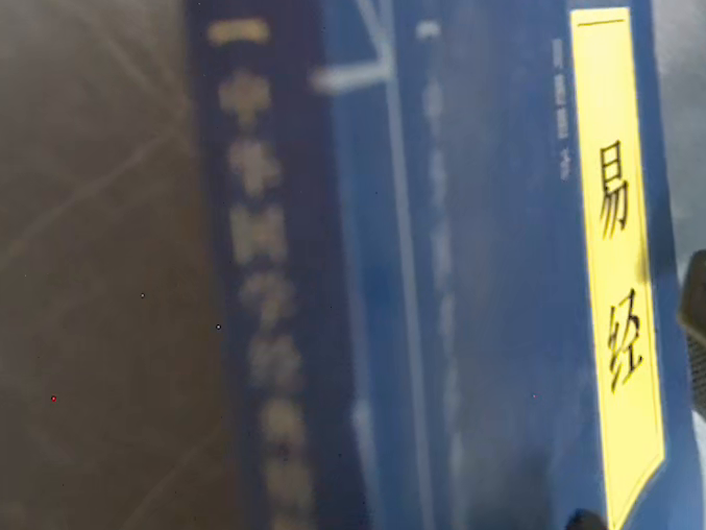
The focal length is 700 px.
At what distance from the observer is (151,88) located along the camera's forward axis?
11.9 cm

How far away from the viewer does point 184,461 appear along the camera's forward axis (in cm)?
13.0

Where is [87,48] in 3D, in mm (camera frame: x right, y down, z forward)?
(-39, -32, 113)

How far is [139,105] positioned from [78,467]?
0.052 m

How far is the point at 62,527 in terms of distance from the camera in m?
0.122

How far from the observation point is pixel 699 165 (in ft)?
0.650

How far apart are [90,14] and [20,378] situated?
51 millimetres

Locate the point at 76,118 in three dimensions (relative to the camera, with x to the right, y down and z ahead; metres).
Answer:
(-0.041, -0.022, 0.114)

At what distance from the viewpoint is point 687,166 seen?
0.639ft

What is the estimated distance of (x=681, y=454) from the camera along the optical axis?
0.571ft

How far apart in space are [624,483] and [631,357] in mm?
23

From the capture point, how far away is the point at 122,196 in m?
0.119

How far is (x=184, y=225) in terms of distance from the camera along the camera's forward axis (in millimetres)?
124

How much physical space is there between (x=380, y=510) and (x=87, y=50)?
0.287 ft

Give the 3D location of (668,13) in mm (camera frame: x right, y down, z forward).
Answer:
(91, -68, 184)

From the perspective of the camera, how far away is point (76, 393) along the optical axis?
0.394ft
